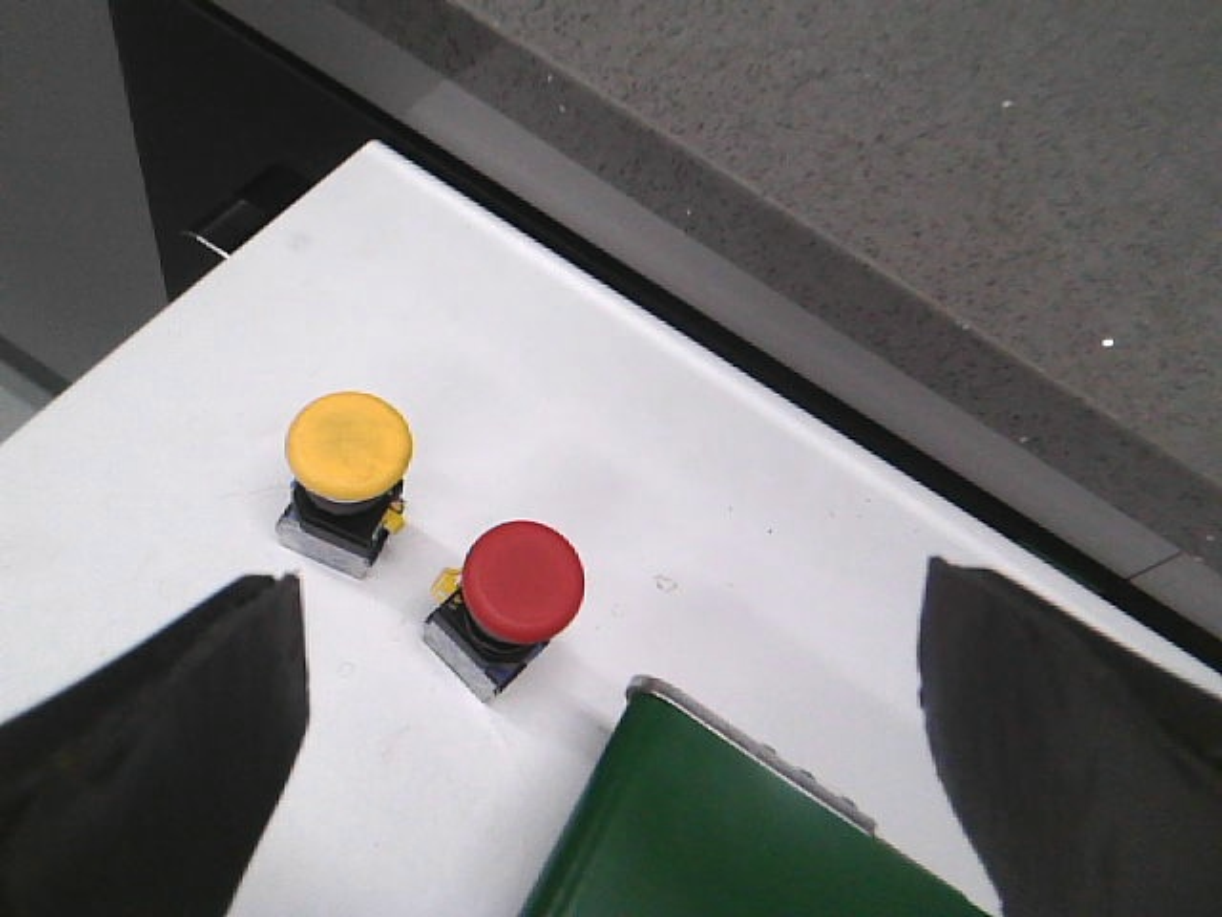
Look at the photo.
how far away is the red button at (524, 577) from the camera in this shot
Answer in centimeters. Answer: 28.6 cm
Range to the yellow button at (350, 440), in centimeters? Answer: 29.5 cm
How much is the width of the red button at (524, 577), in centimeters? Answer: 3.7 cm
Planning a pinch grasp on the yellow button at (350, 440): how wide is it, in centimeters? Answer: 3.7 cm
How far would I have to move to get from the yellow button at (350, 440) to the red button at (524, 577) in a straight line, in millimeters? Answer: 70 mm
